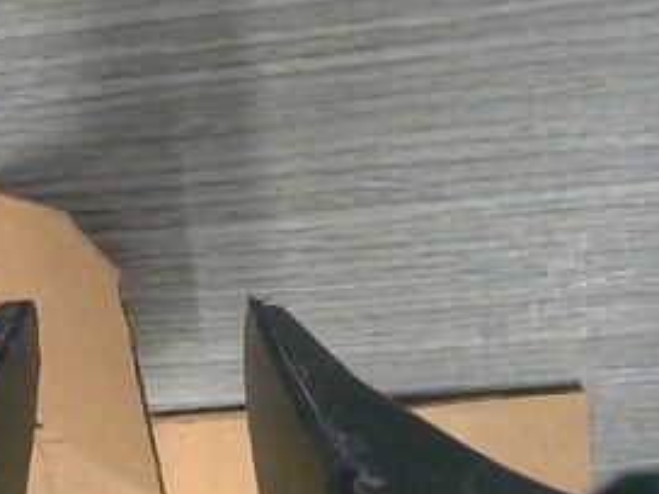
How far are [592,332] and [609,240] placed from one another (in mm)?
20

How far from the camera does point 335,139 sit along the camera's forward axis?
0.199 meters

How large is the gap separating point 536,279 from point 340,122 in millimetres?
53

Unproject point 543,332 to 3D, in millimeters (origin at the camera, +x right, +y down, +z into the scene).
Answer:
(44, 18, 213)

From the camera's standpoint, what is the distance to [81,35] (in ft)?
0.627

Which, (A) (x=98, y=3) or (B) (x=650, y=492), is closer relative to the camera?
(B) (x=650, y=492)

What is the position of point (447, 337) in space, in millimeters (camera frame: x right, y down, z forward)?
(24, 19, 213)

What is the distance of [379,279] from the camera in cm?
20.9

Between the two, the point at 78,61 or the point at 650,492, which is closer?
the point at 650,492

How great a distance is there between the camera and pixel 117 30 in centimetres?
19.1

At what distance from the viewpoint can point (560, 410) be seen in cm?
21.8

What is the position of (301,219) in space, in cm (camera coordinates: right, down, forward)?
(-0.6, -0.6, 20.4)

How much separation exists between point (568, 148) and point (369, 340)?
5.7cm

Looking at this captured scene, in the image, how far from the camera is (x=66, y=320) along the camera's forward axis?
0.209m

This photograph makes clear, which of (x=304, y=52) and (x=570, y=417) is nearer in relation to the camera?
(x=304, y=52)

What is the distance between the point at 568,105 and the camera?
199 mm

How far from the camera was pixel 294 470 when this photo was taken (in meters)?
0.097

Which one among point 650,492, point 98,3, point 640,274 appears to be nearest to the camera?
point 650,492

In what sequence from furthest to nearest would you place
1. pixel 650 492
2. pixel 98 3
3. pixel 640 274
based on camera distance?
pixel 640 274
pixel 98 3
pixel 650 492

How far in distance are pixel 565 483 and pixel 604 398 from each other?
0.070ft

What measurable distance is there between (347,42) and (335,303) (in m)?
0.056

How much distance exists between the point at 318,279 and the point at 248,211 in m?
0.021

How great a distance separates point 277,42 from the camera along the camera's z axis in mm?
193
